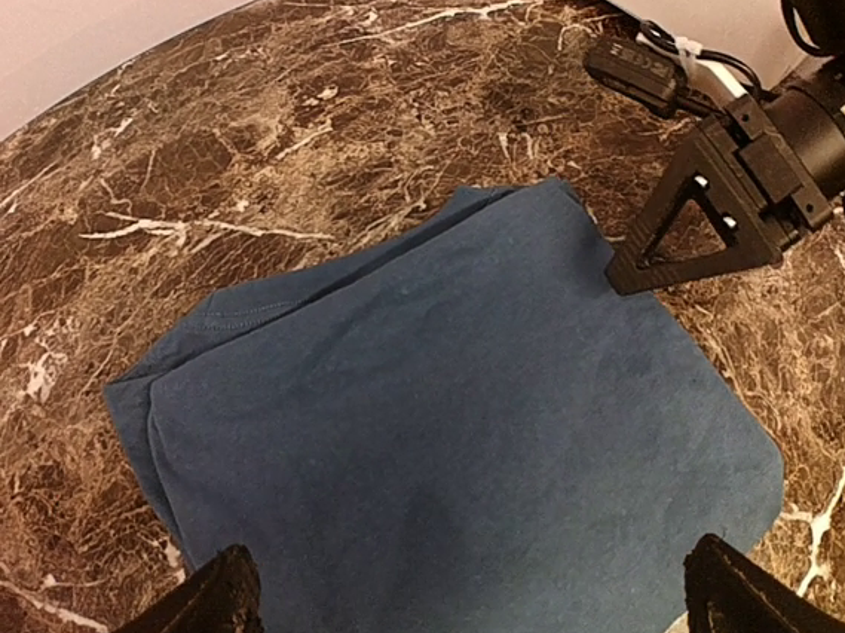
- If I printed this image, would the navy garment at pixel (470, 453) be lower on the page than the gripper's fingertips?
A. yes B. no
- B
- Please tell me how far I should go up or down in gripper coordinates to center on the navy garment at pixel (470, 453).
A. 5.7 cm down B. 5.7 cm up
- A
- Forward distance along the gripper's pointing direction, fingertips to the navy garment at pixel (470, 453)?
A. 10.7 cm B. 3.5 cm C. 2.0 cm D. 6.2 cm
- A
